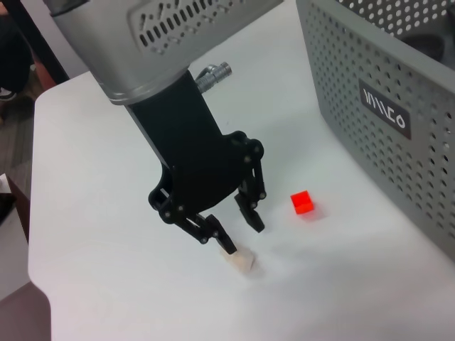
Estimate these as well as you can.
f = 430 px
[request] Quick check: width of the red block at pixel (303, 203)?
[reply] 16 mm
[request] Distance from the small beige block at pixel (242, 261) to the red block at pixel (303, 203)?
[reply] 73 mm
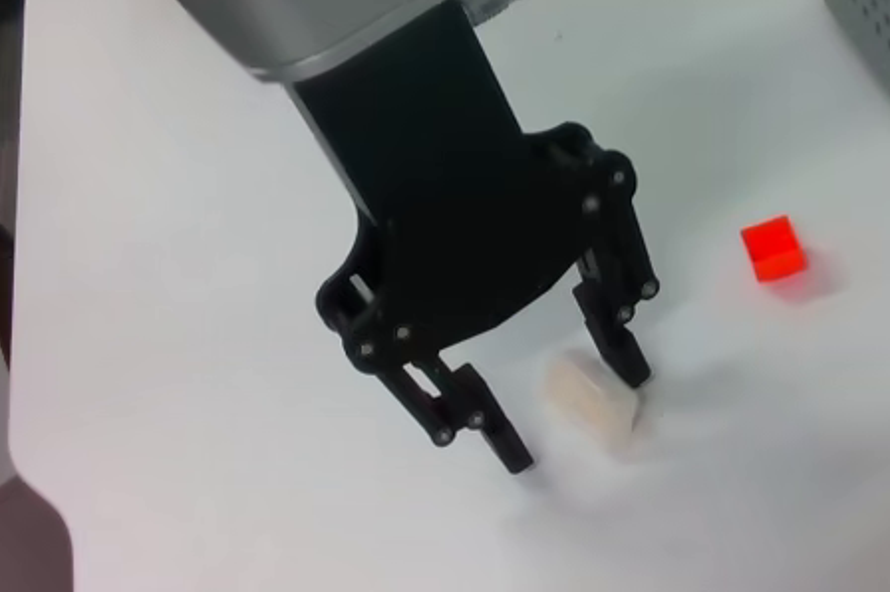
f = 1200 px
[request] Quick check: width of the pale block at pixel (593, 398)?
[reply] 20 mm
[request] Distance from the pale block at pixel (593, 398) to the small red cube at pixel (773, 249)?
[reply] 72 mm
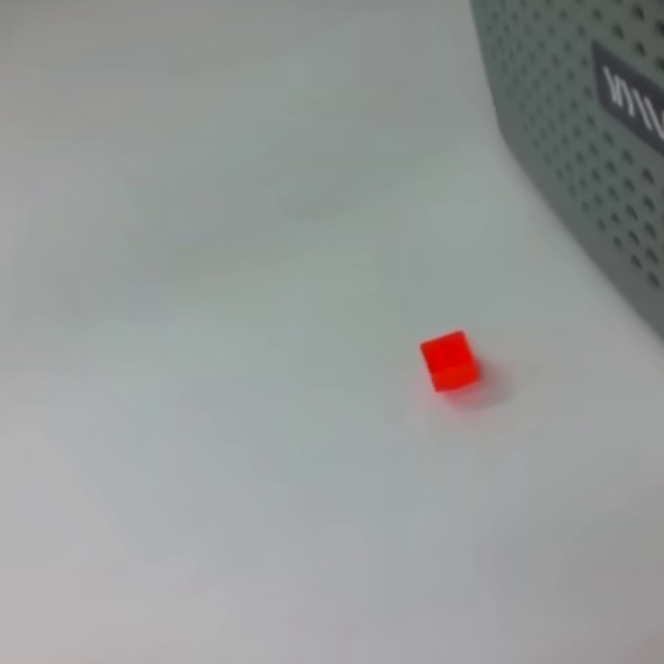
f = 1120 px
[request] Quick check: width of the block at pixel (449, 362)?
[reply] 17 mm
